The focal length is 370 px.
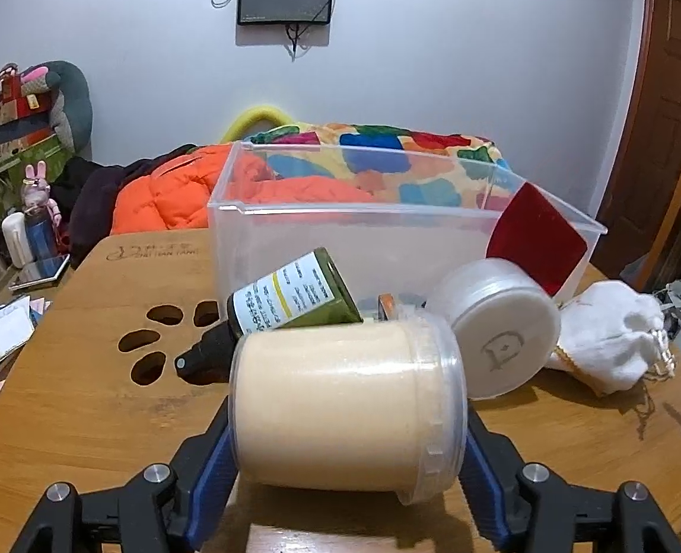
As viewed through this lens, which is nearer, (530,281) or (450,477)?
(450,477)

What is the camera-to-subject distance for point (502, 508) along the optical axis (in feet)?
0.200

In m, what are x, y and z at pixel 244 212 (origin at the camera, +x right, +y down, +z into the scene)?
(-0.043, -0.029, 0.159)

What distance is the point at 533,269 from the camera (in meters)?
0.194

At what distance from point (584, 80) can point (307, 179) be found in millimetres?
2243

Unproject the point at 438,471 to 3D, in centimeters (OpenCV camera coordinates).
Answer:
(2.6, 5.2, 8.5)

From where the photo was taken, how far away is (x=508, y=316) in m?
0.142

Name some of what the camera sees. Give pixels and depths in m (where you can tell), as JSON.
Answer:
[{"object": "round white container", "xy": [502, 334], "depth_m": 0.146}, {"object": "cream-filled clear jar", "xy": [348, 405]}, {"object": "wooden table", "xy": [69, 411], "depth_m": 0.136}, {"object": "clear bin", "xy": [378, 245]}, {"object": "green bottle", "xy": [295, 299], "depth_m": 0.152}]

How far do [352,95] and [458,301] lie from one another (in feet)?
5.551

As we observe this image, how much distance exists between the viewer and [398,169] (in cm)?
32.5

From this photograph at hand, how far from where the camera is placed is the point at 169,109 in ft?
4.815

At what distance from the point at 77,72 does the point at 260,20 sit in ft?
2.930

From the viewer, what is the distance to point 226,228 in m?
0.160

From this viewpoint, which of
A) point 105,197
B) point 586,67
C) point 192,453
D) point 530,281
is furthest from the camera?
point 586,67

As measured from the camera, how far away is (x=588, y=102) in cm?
167.2

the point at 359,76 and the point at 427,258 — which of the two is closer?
the point at 427,258

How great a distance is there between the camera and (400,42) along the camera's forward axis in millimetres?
1453

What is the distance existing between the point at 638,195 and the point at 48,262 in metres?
2.831
